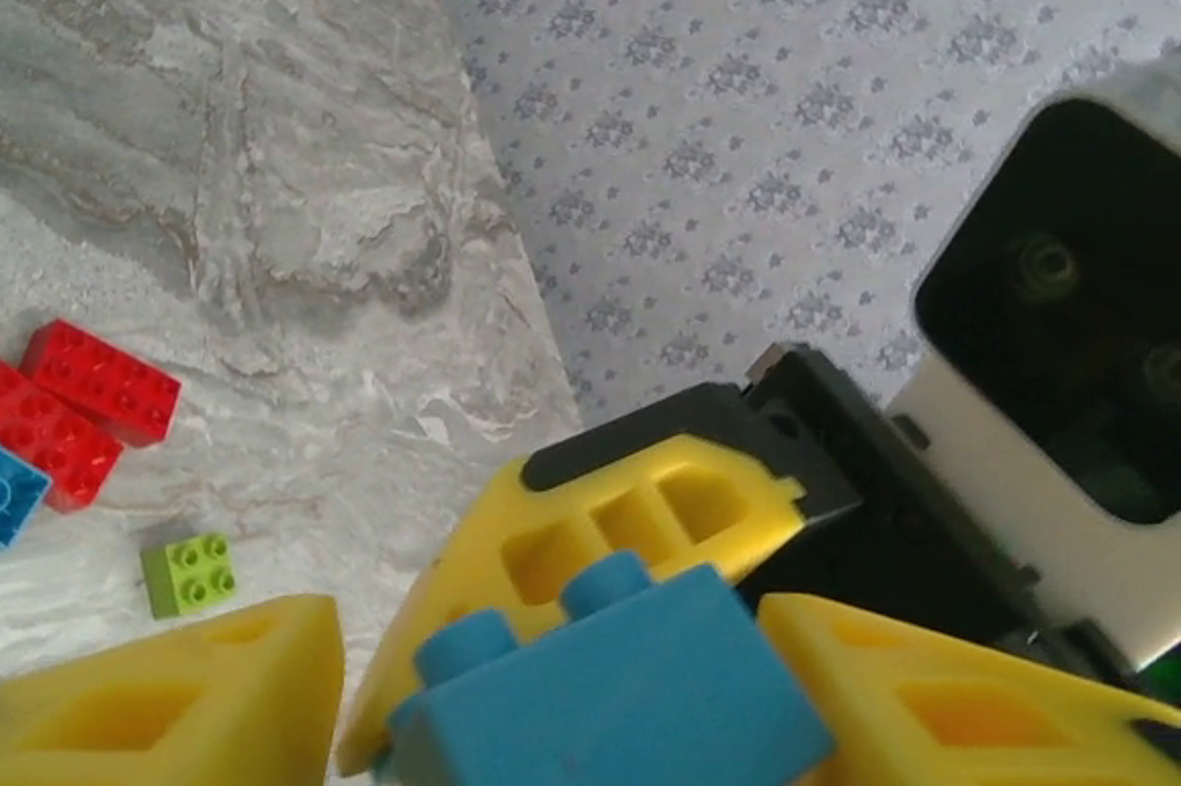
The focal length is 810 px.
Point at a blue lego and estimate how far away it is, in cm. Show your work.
Pixel: (608, 705)
Endpoints: (420, 689), (801, 689)
Size in pixels = 801 - 420 = 381 px
Real size ≈ 3.2 cm
Depth = focal length · real size / size in pixels = 810 · 3.2 / 381 = 6.8 cm
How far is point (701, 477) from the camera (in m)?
0.115
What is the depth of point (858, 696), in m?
0.066
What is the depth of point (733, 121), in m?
0.734
